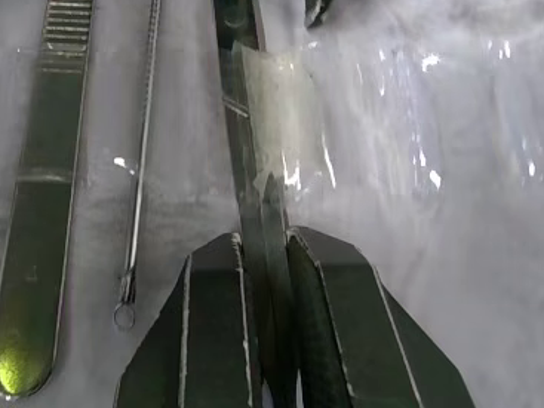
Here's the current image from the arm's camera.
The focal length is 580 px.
Estimate the real-world distance between point (x=298, y=36) and point (x=445, y=171).
(A) 4.1 centimeters
(B) 2.1 centimeters
(A) 4.1 centimeters
Determine whether point (x=31, y=279) is positioned at a distance of less than 8 centimeters from the camera.
(A) Yes
(B) No
(B) No
I'd like to know the distance between point (x=280, y=25) and point (x=140, y=206).
(A) 3.3 centimeters
(B) 5.0 centimeters
(B) 5.0 centimeters
Which lies at the greater depth: point (x=280, y=25) or point (x=40, y=322)?
(A) point (x=280, y=25)
(B) point (x=40, y=322)
(A) point (x=280, y=25)
